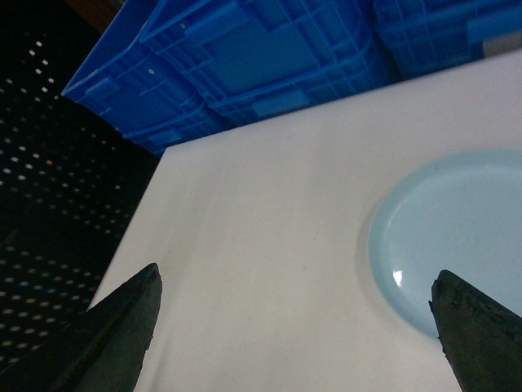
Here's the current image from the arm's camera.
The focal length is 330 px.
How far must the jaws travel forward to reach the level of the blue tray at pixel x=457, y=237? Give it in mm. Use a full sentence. The fingertips would draw even with the blue tray at pixel x=457, y=237 after a forward move of 172 millimetres.
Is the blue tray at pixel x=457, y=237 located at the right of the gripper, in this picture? yes
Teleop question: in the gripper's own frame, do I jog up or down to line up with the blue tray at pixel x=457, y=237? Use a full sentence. For pointing at the blue tray at pixel x=457, y=237, the required vertical shift in the gripper frame is down.
